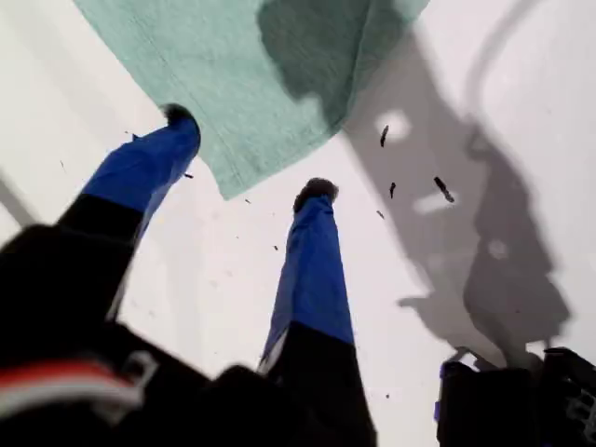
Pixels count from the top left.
Of the spot at (413, 158) and the spot at (531, 53), the one nearer the lens is the spot at (531, 53).
Out of the spot at (532, 47) and the spot at (415, 173), the one further from the camera is the spot at (415, 173).
The z-distance from the camera to the spot at (522, 69) is 17.3 centimeters.
The camera sees the spot at (524, 77) at a depth of 17.5 centimeters.
Relative to the camera, the spot at (545, 65) sits at a depth of 17.0 centimeters.
